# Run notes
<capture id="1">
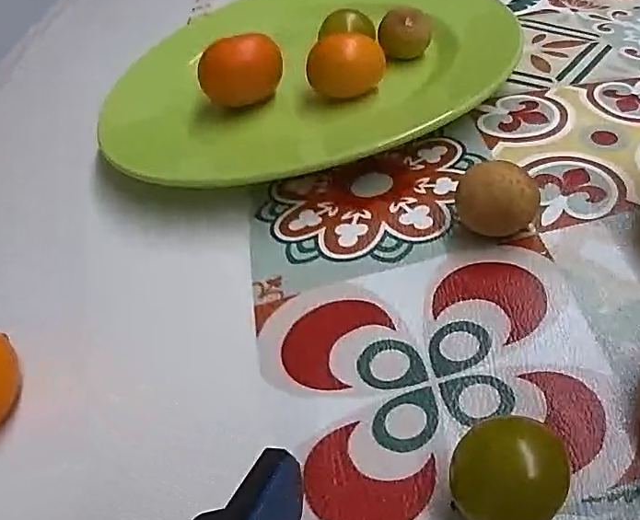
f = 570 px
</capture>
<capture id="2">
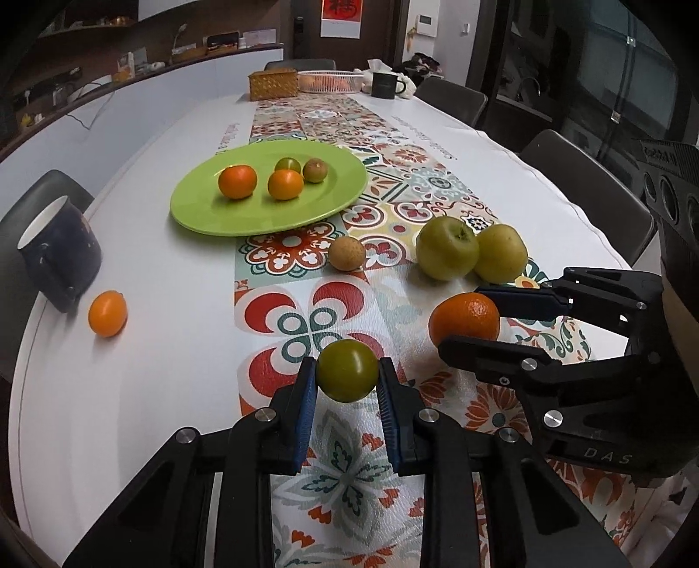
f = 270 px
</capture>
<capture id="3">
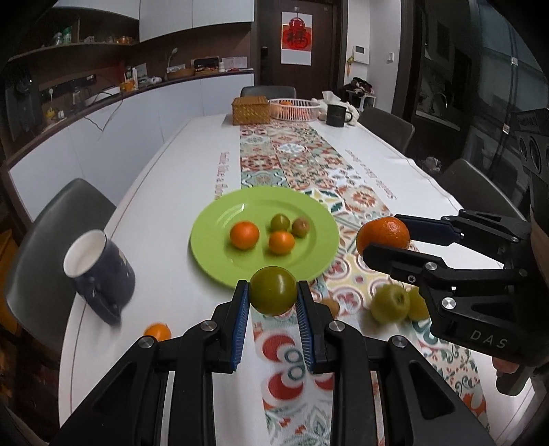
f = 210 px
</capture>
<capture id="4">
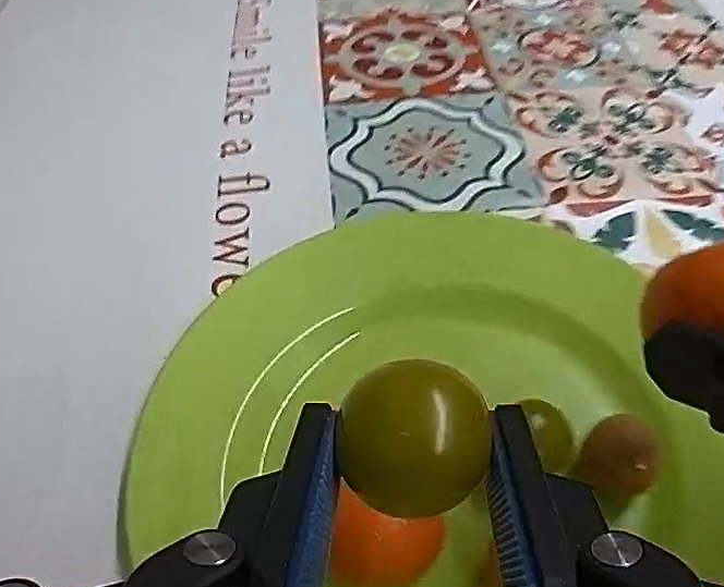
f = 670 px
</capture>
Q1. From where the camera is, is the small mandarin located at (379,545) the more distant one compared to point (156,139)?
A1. no

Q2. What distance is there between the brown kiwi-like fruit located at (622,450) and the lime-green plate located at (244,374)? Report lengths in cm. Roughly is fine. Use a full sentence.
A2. The straight-line distance between the brown kiwi-like fruit located at (622,450) and the lime-green plate located at (244,374) is 13 centimeters.

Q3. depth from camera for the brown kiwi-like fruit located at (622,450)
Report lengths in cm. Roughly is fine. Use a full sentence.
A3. In camera coordinates, the brown kiwi-like fruit located at (622,450) has a depth of 20 centimeters.

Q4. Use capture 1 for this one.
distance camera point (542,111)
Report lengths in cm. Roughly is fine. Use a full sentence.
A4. Looking through the camera, point (542,111) is about 23 centimeters away.

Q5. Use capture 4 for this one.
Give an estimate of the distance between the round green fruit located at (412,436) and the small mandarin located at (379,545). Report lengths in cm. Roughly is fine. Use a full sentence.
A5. In the real scene, the round green fruit located at (412,436) and the small mandarin located at (379,545) are separated by 8 centimeters, point to point.

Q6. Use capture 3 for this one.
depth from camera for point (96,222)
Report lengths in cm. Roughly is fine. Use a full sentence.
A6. Point (96,222) lies at roughly 35 centimeters from the camera.

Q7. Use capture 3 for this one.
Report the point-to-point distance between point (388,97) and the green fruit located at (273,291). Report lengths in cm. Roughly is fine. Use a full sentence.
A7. Point (388,97) and the green fruit located at (273,291) are 219 centimeters apart.

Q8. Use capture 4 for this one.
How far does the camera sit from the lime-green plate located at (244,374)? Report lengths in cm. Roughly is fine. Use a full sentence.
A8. The distance between the lens and the lime-green plate located at (244,374) is 24 centimeters.

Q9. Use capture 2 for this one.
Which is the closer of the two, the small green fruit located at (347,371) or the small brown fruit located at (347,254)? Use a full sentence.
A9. Comparing the small green fruit located at (347,371) and the small brown fruit located at (347,254), the smaller distance from the camera belongs to the small green fruit.

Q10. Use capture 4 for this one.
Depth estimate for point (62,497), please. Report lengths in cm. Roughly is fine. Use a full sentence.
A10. The estimated depth of point (62,497) from the camera is 23 centimeters.

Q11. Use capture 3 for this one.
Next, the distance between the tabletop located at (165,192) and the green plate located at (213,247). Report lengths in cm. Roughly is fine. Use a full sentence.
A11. As the crow flies, the tabletop located at (165,192) to the green plate located at (213,247) is 23 centimeters.

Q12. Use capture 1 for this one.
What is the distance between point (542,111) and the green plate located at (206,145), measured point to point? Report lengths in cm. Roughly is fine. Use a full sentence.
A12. The vector from point (542,111) to the green plate located at (206,145) has a length of 15 centimeters.

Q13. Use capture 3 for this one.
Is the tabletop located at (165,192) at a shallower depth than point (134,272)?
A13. no

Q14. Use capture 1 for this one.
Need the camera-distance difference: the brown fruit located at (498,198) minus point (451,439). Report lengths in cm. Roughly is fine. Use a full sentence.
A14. Seen from the camera, the brown fruit located at (498,198) lies further off than point (451,439) by about 3 centimeters.

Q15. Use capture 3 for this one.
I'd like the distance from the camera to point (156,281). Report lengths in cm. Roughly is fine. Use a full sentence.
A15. In camera coordinates, point (156,281) has a depth of 26 centimeters.

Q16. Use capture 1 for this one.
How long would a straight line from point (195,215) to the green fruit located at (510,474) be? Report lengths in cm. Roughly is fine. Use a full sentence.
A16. The distance from point (195,215) to the green fruit located at (510,474) is 17 centimeters.

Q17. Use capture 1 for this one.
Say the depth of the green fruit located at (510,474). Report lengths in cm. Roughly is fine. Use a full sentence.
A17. The scene depth at the green fruit located at (510,474) is 11 centimeters.

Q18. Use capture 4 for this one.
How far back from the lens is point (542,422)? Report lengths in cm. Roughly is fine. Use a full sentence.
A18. The camera sees point (542,422) at a depth of 21 centimeters.

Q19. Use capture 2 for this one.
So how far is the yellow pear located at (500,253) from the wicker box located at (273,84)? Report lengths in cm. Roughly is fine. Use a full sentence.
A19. The distance of the yellow pear located at (500,253) from the wicker box located at (273,84) is about 86 centimeters.

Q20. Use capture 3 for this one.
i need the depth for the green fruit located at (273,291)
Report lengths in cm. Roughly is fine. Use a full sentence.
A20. Measured from the camera, the green fruit located at (273,291) is 11 centimeters away.

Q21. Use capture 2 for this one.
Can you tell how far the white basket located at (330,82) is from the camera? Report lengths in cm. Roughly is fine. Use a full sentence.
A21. Relative to the camera, the white basket located at (330,82) sits at a depth of 69 centimeters.

